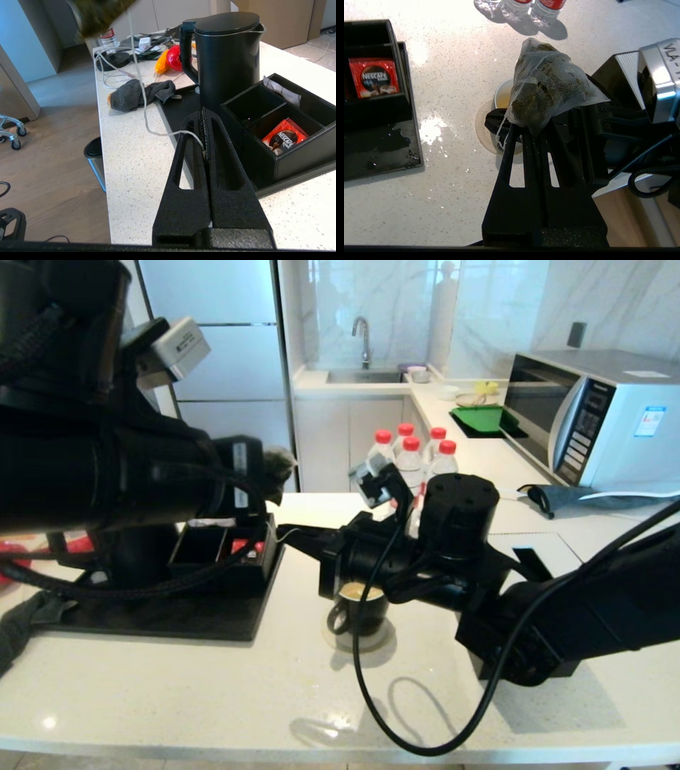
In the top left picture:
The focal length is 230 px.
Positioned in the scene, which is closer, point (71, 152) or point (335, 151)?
point (335, 151)

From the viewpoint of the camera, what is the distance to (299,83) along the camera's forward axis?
20.77 inches

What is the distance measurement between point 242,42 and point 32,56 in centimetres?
337.6

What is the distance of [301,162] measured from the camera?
0.308 m

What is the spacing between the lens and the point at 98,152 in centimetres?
131.5

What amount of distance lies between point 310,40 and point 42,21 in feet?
11.651

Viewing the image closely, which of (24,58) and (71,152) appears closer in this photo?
(71,152)

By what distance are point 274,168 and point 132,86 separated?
1.310 feet

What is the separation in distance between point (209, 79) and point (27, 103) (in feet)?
7.731

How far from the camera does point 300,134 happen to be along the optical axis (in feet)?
1.067

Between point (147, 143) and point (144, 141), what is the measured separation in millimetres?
11

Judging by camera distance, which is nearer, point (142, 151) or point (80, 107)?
point (142, 151)

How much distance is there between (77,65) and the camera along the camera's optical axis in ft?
11.424

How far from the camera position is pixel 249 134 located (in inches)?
13.27

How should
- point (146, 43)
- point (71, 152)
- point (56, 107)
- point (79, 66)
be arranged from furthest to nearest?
point (79, 66) → point (56, 107) → point (71, 152) → point (146, 43)

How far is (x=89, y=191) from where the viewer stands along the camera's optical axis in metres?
1.505

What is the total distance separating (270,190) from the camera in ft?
1.038

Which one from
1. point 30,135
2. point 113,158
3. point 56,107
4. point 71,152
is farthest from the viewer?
point 56,107

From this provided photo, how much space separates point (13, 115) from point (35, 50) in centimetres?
115.5

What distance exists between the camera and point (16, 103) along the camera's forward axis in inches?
88.60

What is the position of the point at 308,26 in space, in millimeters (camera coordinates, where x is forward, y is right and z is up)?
(2297, 1501, 1057)

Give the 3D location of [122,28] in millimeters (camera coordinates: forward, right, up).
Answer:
(1891, -370, 801)

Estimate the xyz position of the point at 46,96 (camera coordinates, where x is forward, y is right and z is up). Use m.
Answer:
(2.858, -1.485, 0.361)
